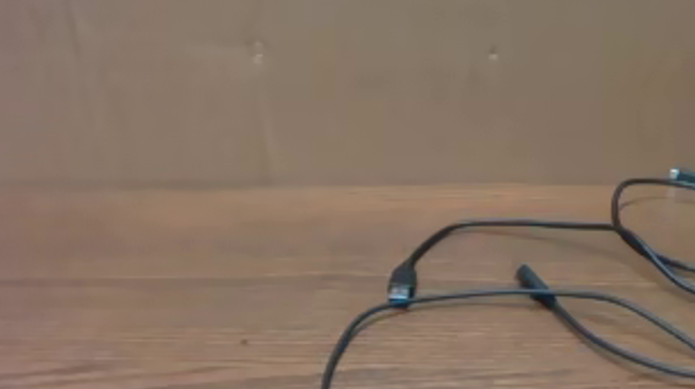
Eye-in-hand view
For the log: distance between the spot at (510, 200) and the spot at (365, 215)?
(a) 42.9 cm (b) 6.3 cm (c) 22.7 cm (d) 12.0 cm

d

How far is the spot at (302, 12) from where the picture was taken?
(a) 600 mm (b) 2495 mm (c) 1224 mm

a

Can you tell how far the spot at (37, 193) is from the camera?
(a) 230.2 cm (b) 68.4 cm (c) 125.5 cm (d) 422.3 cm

b

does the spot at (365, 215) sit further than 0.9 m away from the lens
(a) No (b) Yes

a

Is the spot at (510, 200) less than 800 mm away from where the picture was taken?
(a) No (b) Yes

b

